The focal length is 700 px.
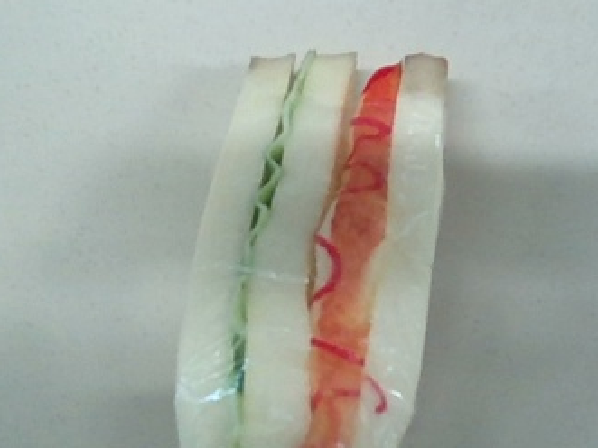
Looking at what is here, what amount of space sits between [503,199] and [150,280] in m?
0.110

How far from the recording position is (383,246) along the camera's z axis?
14.3cm

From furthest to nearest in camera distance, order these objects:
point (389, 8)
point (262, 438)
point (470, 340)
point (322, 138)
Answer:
point (470, 340) → point (389, 8) → point (322, 138) → point (262, 438)

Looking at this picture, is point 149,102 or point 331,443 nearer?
point 331,443

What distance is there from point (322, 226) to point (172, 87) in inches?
3.20

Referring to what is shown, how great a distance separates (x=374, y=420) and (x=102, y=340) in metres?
0.120

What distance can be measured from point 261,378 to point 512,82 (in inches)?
4.64

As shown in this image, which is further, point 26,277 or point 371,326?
point 26,277

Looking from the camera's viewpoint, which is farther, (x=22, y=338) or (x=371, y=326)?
(x=22, y=338)

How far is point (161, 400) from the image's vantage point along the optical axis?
228 mm

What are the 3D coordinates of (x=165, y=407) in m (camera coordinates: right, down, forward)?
(-0.043, 0.060, 0.228)

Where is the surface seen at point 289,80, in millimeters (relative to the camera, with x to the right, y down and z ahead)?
(-2, -34, 169)

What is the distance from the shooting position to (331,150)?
0.153 m

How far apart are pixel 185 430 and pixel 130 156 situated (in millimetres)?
100

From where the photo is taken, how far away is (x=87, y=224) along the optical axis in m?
0.214

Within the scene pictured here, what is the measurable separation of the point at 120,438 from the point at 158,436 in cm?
1.3

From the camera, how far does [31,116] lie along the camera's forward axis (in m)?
0.207

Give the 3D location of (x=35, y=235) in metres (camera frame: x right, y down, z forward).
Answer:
(-0.079, 0.004, 0.216)

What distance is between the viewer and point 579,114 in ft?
0.654

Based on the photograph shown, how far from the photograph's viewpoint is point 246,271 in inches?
5.57

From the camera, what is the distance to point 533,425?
0.735ft

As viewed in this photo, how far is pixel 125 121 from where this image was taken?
206 mm

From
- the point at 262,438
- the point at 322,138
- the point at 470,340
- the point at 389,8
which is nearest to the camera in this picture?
the point at 262,438
